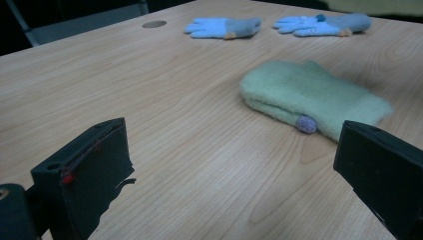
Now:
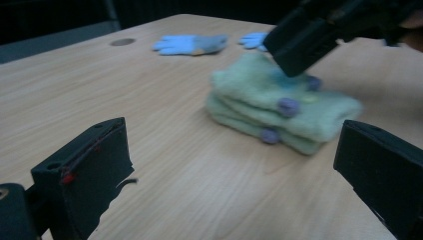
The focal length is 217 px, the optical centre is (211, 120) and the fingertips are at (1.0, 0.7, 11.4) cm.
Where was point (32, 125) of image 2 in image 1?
[72, 102]
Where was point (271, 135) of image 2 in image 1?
[309, 124]
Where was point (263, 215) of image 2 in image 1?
[301, 203]
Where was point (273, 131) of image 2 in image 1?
[311, 120]
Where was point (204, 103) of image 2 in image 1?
[237, 88]
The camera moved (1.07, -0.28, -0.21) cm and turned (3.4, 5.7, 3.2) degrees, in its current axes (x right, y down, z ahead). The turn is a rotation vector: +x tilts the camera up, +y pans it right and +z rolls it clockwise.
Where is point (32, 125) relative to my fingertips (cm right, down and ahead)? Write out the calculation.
Same point in image 1: (72, 102)
Lens distortion: small
Corrected for the turn = (72, 102) rotated by (-3.4, -5.7, -3.2) degrees = (39, 123)
Shift in x = 39 - 32 = 7 px, too small to triangulate
Estimated depth ≈ 22.3 cm
Right of the camera ≈ -18.6 cm
Down from the camera ≈ 0.5 cm
Offset = (right, down, depth) - fingertips = (-18.6, 0.5, 22.3) - (1.0, 0.7, 11.4) = (-19.6, -0.2, 10.9) cm
Would closing now pinch that exact spot? no
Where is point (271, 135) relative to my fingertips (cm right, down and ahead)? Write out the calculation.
Same point in image 1: (309, 124)
Lens distortion: small
Corrected for the turn = (309, 124) rotated by (-3.4, -5.7, -3.2) degrees = (285, 132)
Shift in x = 285 - 271 = 14 px
Pixels from centre = 285 - 211 = 74 px
Depth = (focal length * move right - pixels from centre * move ahead) / shift = (217 * 1.07 - 74 * (-0.21)) / 14 = (232.19 - (-15.54)) / 14 = 247.73 / 14 = 17.7 cm
Right of the camera = (x - centre x) * depth / focal length = (271 - 211) * 17.7 / 217 = 4.9 cm
Down from the camera = (y - centre y) * depth / focal length = (135 - 120) * 17.7 / 217 = 1.2 cm
Offset = (right, down, depth) - fingertips = (4.9, 1.2, 17.7) - (1.0, 0.7, 11.4) = (3.9, 0.5, 6.3) cm
Would closing now pinch that exact spot? no
